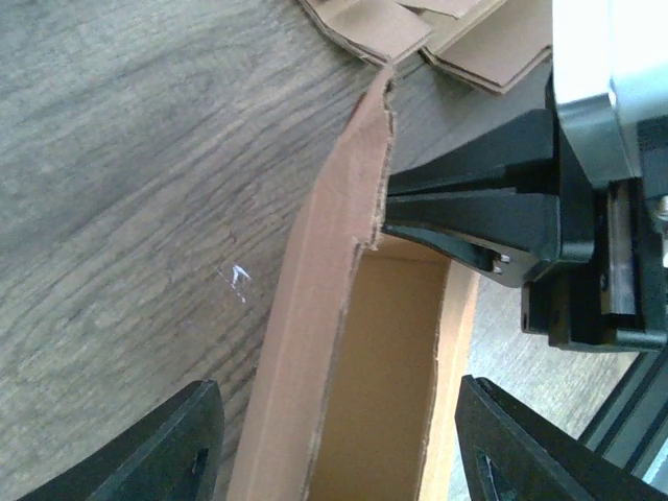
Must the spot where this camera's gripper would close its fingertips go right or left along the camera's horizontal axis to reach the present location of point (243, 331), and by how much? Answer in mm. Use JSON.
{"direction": "left", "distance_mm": 59}

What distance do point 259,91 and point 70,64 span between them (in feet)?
0.370

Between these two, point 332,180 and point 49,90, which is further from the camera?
point 49,90

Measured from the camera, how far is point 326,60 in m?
0.294

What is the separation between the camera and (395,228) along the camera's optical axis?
0.170m

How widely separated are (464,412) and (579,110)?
0.219 feet

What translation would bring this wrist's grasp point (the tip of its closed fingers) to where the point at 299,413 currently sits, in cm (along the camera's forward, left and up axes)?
(1.2, 1.1, -0.7)

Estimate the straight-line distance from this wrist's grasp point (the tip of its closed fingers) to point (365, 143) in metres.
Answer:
0.067

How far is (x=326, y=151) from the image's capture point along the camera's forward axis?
0.284 meters

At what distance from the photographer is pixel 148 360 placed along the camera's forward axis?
0.769 feet

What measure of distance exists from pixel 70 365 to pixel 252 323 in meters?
0.101

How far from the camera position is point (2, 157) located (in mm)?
227

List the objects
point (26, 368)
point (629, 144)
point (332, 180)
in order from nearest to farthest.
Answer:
1. point (629, 144)
2. point (332, 180)
3. point (26, 368)

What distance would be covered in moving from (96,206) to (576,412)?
0.370 metres

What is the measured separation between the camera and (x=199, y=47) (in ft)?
0.880

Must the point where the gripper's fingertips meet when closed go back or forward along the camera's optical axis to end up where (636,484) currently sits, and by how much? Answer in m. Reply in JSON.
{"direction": "back", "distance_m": 0.043}

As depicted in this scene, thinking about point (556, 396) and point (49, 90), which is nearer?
point (49, 90)

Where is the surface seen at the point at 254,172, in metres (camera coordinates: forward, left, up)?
(0.268, 0.055, 0.053)

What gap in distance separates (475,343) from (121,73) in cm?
29.8

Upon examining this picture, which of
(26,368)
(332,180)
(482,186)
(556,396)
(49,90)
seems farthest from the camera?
(556,396)

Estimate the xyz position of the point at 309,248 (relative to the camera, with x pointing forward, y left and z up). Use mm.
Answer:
(118, 8, 1)

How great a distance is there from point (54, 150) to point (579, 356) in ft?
1.298

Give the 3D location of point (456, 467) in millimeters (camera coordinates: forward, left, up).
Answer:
(280, -82, -147)

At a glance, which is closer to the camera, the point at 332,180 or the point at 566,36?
the point at 566,36

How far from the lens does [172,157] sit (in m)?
0.254

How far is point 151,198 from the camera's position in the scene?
24.7 cm

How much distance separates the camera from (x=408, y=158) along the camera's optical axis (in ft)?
0.992
